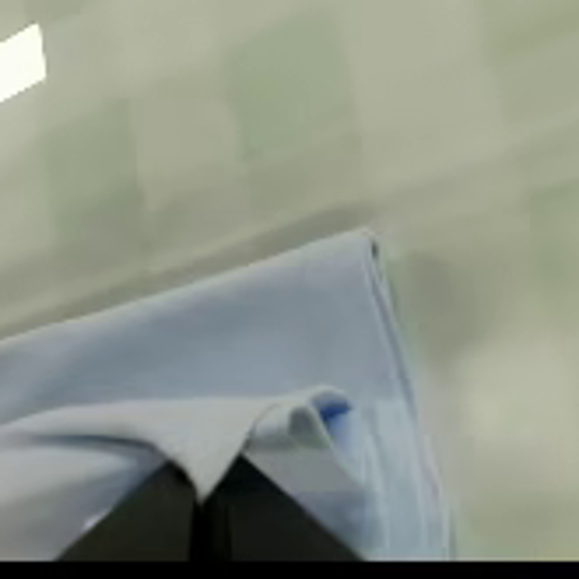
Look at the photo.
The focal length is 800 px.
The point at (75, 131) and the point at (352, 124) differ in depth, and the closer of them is the point at (352, 124).
